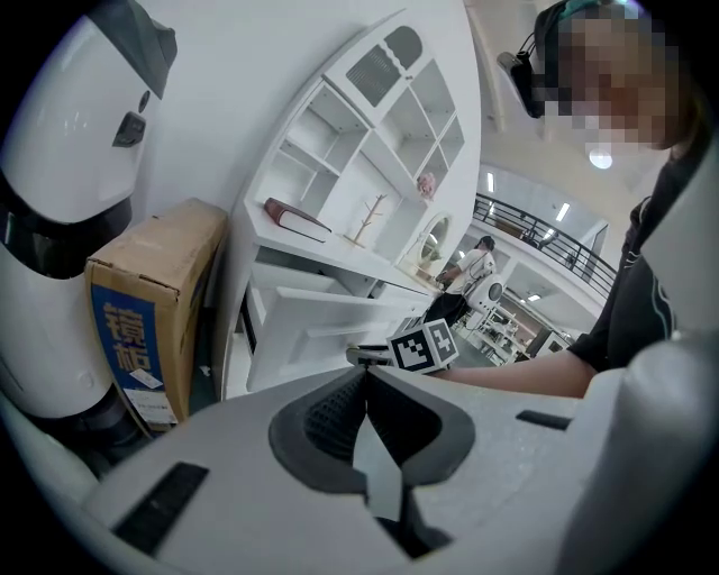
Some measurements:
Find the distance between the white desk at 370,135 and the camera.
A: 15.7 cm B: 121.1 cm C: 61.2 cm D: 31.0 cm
C
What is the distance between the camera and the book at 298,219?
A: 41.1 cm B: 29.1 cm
A
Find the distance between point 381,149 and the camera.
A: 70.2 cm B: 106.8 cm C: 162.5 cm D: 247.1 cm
A
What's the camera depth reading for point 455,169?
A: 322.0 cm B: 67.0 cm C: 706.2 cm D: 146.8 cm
D
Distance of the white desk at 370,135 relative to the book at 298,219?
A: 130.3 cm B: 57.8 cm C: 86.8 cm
B
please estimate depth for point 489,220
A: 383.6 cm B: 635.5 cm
A
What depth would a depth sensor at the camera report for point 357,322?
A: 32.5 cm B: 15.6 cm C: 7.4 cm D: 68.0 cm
A
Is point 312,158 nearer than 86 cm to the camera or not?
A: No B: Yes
B
